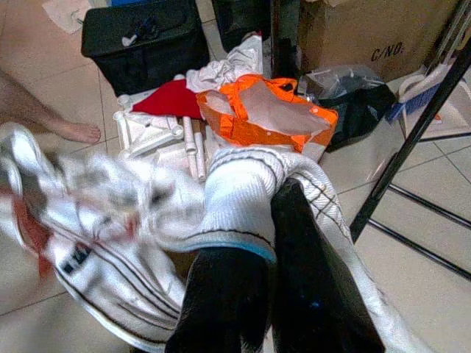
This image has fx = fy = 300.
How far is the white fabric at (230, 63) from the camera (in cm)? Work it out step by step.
Actual span ≈ 29.5 cm
Edges: (187, 80), (262, 52)
Span in the image = √((262 − 187)² + (80 − 52)²) = 80 px
Distance = focal length × actual span ÷ span in the image = 300 × 29.5 ÷ 80 = 110.6 cm
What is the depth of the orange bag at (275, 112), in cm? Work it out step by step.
Actual span ≈ 38.0 cm
Edges: (198, 104), (337, 119)
Span in the image = √((337 − 198)² + (119 − 104)²) = 140 px
Distance = focal length × actual span ÷ span in the image = 300 × 38.0 ÷ 140 = 81.4 cm
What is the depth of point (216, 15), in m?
1.358
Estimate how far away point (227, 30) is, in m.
1.363
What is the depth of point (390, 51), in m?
0.972
